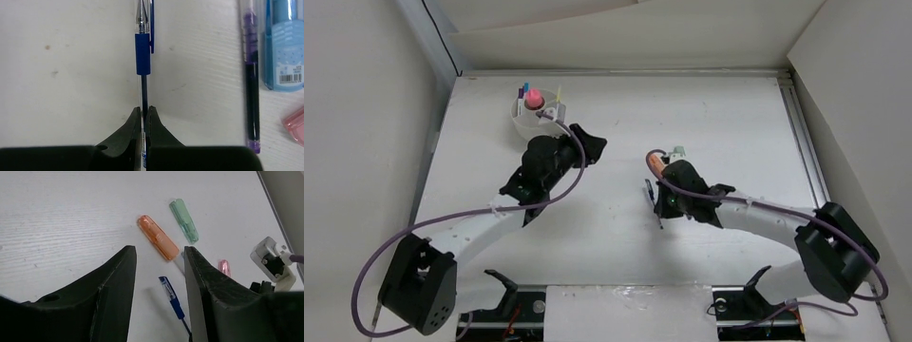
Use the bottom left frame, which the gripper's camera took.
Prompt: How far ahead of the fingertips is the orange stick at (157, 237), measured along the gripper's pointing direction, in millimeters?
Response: 148 mm

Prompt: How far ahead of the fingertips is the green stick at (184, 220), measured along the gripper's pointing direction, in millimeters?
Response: 201 mm

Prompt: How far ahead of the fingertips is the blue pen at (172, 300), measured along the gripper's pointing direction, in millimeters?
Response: 66 mm

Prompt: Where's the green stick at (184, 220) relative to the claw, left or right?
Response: right

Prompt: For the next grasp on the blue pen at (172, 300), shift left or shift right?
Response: right

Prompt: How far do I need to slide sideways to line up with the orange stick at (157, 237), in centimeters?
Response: 1.1 cm to the left

